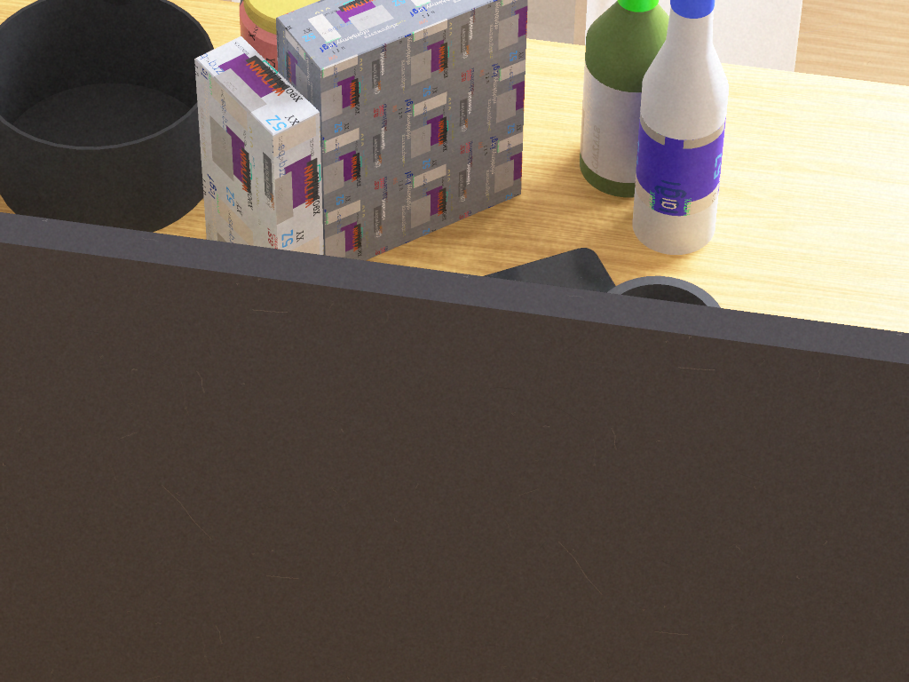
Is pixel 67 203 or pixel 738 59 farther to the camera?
pixel 738 59

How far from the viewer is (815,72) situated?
3771 mm

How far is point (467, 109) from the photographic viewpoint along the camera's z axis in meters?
2.299

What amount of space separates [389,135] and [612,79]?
0.167 meters

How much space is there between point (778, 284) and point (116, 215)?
0.474 m

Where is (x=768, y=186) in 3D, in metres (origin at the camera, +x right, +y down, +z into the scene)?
(0.230, -0.113, 2.405)

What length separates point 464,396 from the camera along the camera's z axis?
5.324 ft

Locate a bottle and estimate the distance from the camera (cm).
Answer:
(681,135), 227.0 cm

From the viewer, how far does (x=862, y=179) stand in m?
2.411

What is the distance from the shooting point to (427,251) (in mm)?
2358

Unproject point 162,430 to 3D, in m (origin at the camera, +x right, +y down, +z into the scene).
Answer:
(-0.149, 0.046, 1.683)

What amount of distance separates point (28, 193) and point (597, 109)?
0.410 meters

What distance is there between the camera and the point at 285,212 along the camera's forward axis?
2239 mm

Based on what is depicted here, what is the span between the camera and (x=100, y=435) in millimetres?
1695

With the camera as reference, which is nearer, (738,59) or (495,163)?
(495,163)

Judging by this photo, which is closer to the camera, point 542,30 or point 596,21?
point 596,21

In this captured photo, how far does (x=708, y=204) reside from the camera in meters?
2.333

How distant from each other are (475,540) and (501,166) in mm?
697
